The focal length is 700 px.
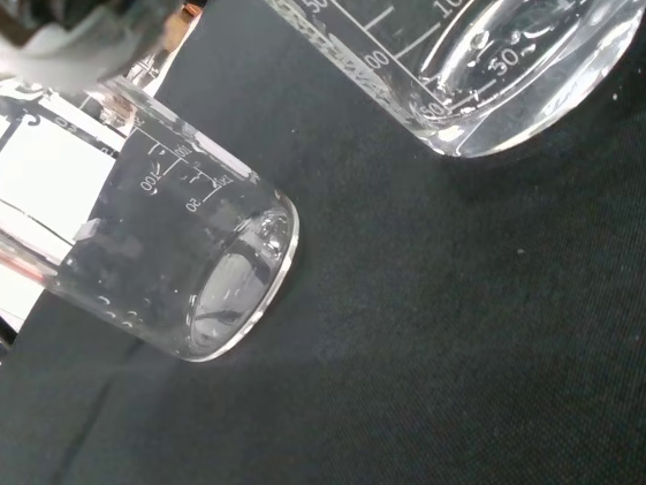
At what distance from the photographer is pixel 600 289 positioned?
4.67 inches

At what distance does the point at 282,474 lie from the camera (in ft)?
0.515

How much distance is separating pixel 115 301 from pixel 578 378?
5.12 inches

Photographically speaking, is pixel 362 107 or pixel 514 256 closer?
pixel 514 256

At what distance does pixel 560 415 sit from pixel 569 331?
0.050 feet

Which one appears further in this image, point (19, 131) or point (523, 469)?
point (19, 131)

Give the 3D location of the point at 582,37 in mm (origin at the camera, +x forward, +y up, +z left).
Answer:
(143, 41, -52)

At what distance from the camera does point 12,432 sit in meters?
0.335

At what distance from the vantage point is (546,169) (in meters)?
0.146

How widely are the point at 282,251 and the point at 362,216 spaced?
0.096 feet

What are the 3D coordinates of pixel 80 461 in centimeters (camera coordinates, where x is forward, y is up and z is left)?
(25.1, -7.8, 8.6)

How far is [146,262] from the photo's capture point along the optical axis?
0.195 metres

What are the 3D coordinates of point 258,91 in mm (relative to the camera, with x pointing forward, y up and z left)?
(338, 72, 31)

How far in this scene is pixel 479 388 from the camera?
0.126m

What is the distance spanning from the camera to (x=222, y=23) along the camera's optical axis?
0.494m

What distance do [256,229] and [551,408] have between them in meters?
0.115

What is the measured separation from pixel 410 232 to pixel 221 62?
293 millimetres

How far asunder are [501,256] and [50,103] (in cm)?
11.4

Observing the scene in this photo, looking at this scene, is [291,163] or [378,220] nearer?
[378,220]

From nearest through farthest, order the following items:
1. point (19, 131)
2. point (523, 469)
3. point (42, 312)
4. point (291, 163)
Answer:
point (523, 469) → point (19, 131) → point (291, 163) → point (42, 312)

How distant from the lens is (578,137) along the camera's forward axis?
0.144 metres

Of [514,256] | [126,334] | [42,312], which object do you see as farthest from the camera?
[42,312]

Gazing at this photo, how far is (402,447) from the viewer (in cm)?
13.3
